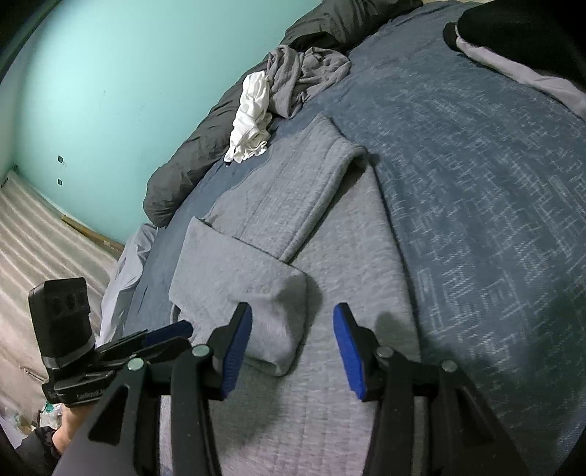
### Give me the range from the camera to point 348,417. In inches, please.
It's about 4.7 inches away.

### Along the viewing direction, how far away is point 446,242 (inches)?
It's about 5.3 inches away.

### how far away is point 305,110 from the camera in this shot
In inches, please.
Looks like 19.7 inches.

### Depth of point 117,154 from the viewer (inches)?
About 39.8 inches.

### is the camera less than 3 inches away from point 299,350
no

### Distance from point 420,130 to point 305,110 (inches)?
15.5 inches or so.

